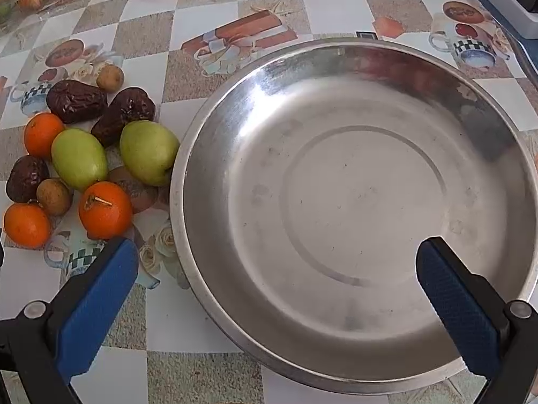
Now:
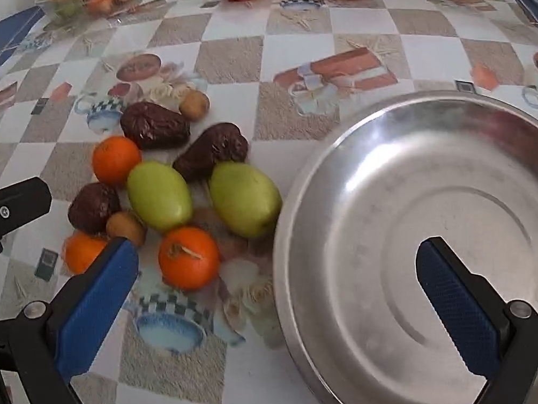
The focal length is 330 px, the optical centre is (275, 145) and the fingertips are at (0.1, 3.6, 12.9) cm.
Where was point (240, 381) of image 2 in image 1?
[160, 324]
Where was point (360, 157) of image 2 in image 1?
[253, 106]
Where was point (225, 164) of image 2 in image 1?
[132, 124]
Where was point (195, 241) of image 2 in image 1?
[107, 192]
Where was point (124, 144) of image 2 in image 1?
[48, 118]
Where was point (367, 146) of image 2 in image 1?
[259, 95]
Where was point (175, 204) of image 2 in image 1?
[90, 163]
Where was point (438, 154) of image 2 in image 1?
[334, 97]
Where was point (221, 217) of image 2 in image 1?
[129, 170]
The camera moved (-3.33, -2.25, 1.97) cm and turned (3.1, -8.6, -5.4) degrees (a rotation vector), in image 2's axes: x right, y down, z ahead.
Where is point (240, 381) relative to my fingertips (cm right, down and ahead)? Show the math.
In image 1: (160, 324)
Lens distortion: too large to triangulate
Depth ≈ 14.6 cm
Right of the camera ≈ -1.9 cm
Down from the camera ≈ 12.9 cm
From the fingertips = (right, down, depth) − fingertips = (-1.9, 12.9, 14.6) − (0.1, 3.6, 12.9) = (-2.0, 9.3, 1.7) cm
Between the fingers? no
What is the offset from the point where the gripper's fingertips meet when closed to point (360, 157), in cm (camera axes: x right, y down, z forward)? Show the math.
In image 1: (253, 106)
Lens distortion: small
Corrected for the turn = (253, 106) rotated by (-3.1, 8.6, 5.4) degrees = (305, 124)
Shift in x = 305 − 360 = -55 px
Pixels from centre = 305 − 275 = 30 px
Depth = (focal length × move right − pixels from centre × move ahead) / shift = (330 × (-3.33) − 30 × 1.97) / (-55) = (-1098.9 − 59.1) / (-55) = -1158 / (-55) = 21.1 cm
Right of the camera ≈ 5.6 cm
Down from the camera ≈ 0.8 cm
From the fingertips = (right, down, depth) − fingertips = (5.6, 0.8, 21.1) − (0.1, 3.6, 12.9) = (5.5, -2.8, 8.2) cm
Between the fingers? no
